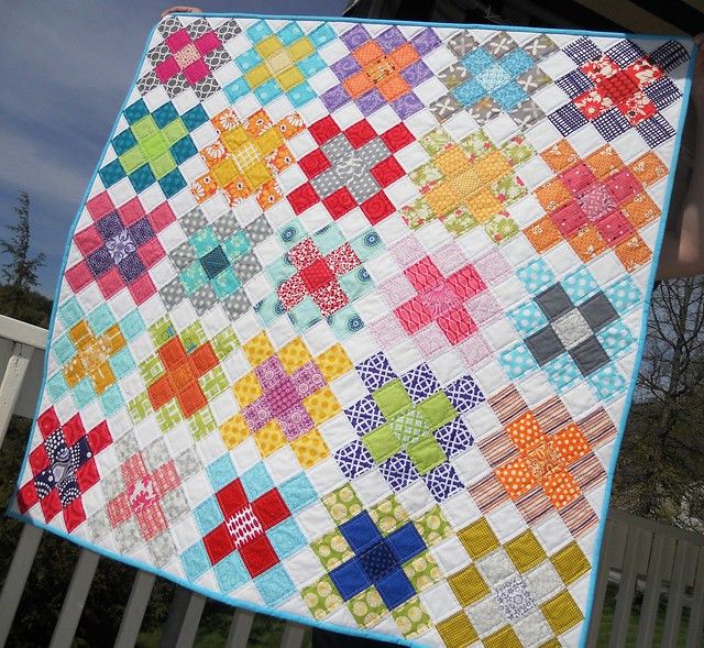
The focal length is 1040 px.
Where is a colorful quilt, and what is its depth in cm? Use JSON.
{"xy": [362, 322], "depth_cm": 171.8}
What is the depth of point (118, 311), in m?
1.92
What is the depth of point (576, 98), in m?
1.74
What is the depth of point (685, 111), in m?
1.68
